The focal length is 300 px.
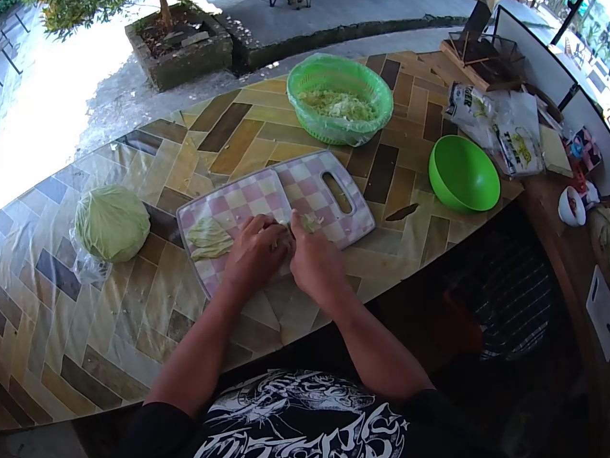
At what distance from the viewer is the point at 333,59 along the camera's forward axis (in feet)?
1.993

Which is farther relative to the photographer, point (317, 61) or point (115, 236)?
point (317, 61)

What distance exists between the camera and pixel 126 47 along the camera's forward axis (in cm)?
220.4

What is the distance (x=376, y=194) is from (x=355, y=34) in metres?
2.704

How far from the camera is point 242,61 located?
2308 mm

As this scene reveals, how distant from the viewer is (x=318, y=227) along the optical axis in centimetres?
56.7

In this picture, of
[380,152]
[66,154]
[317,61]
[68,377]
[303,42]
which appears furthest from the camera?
[303,42]

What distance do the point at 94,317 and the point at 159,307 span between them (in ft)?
0.487

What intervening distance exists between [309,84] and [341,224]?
350 millimetres

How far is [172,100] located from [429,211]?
6.869 feet

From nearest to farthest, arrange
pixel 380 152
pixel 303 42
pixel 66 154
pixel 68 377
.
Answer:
pixel 68 377
pixel 380 152
pixel 66 154
pixel 303 42

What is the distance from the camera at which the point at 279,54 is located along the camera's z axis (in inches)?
89.31

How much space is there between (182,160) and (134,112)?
1.804m

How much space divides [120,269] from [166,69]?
1.966 m

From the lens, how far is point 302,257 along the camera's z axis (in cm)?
46.4

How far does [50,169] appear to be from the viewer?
5.522ft

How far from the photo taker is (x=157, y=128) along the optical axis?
2.084 feet

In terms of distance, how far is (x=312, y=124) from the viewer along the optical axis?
0.553 metres

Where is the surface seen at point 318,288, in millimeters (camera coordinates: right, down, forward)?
(22, 90, 446)

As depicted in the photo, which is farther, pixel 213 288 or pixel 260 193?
pixel 260 193

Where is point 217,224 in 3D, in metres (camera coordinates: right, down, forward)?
(-0.166, -0.008, 0.545)

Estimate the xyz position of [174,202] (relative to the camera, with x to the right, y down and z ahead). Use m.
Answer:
(-0.267, -0.056, 0.568)

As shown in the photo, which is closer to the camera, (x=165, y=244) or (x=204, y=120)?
(x=165, y=244)
